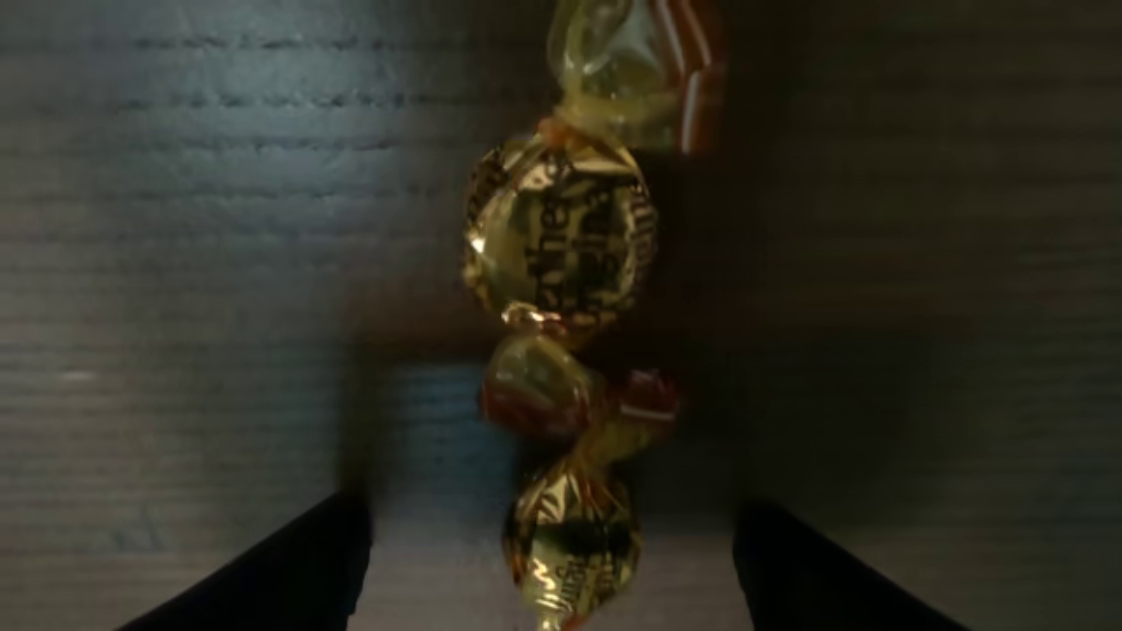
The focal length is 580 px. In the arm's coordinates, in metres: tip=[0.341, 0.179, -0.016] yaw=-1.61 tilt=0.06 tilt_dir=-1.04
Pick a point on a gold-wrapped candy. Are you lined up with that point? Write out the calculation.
Gold-wrapped candy: pixel (563, 218)
Going straight down, the gripper lands at: (559, 497)
Error right in the image ≈ -0.002 m
Error up in the image ≈ 0.055 m
Image right, in the arm's axes = (cos(yaw), sin(yaw)) = (cos(-1.61), sin(-1.61)) = (-0.039, -0.999)
Image up, in the arm's axes = (-sin(yaw), cos(yaw)) = (0.999, -0.039)
Move = error right * image right + error up * image up = -0.002 * (-0.039, -0.999) + 0.055 * (0.999, -0.039) = (0.055, 0.000) m
Target = tip + move = (0.341, 0.179) + (0.055, 0.000) = (0.396, 0.179) m
Distance to move = sqrt(0.055^2 + 0.000^2) = 0.055 m
Lined up (within 0.02 m)? 0.055 >= 0.02, so no
